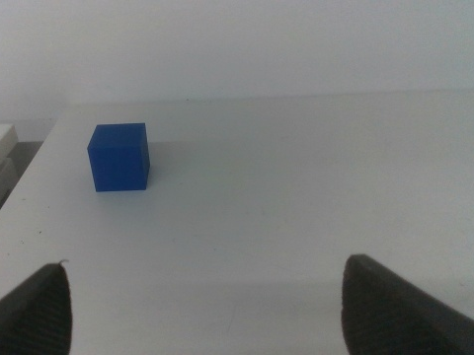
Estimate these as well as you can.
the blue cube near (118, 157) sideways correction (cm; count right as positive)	-7.0
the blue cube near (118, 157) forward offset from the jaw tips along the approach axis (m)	0.290
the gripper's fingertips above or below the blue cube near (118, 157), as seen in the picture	below
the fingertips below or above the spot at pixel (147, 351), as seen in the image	above
